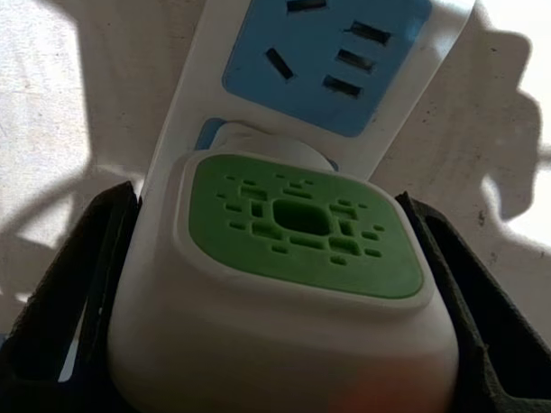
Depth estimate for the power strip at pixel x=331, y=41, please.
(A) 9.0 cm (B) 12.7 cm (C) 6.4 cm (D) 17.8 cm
B
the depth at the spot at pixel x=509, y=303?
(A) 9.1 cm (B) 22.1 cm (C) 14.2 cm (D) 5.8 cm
A
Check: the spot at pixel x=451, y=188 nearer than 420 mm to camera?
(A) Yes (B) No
A
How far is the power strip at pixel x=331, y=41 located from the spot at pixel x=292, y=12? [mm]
10 mm
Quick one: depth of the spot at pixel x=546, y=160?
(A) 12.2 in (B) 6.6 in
B
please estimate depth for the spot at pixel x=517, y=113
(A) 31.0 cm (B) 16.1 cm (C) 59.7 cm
B
